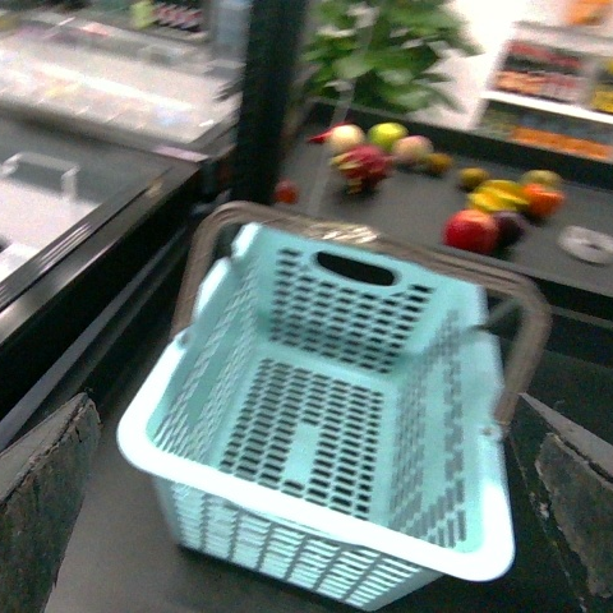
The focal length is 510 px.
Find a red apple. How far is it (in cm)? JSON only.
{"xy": [471, 230], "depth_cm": 102.3}
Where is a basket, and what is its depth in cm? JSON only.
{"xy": [321, 411], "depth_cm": 67.2}
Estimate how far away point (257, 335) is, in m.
0.733
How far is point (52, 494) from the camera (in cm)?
8.2
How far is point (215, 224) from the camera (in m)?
0.440
